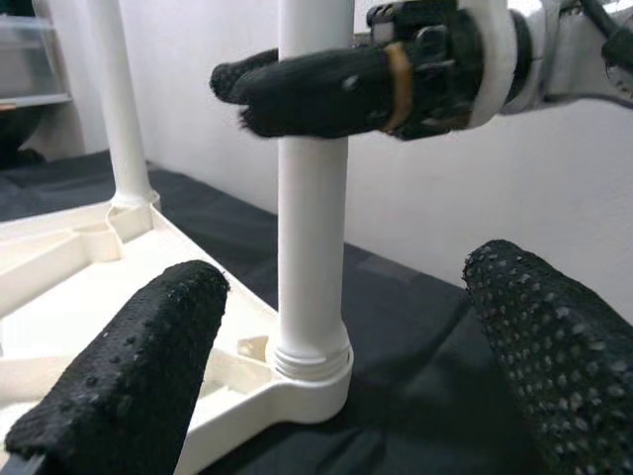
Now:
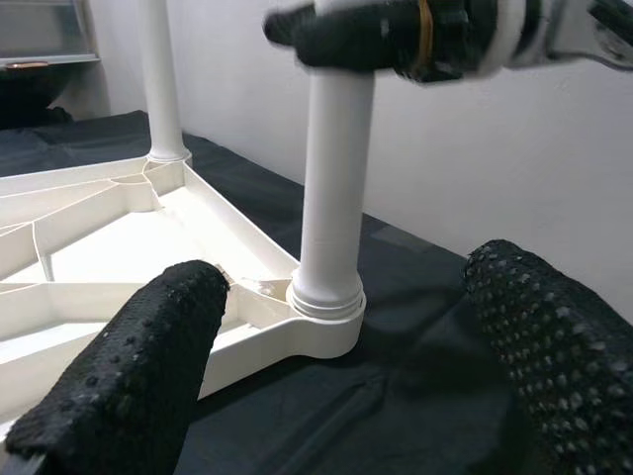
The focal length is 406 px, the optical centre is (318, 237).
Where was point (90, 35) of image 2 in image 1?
[62, 76]
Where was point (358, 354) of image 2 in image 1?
[347, 416]
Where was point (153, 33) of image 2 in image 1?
[121, 75]
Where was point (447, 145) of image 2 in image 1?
[428, 177]
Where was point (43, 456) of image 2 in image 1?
on the gripper
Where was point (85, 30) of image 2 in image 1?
[56, 70]
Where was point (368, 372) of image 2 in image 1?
[359, 434]
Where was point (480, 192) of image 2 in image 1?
[464, 223]
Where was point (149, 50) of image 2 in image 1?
[118, 93]
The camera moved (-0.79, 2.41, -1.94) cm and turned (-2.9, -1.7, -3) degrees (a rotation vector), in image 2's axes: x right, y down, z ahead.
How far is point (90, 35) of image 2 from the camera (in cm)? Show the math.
In image 1: (62, 76)
Lens distortion: small
Corrected for the turn = (62, 76) rotated by (2.9, 1.7, 3) degrees = (82, 42)
Parallax in x = 82 − 90 = -8 px, too small to triangulate
Depth ≈ 89.5 cm
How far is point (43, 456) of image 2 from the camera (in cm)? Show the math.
In image 1: it moves with the camera, so can't triangulate
Depth ≈ 5.2 cm
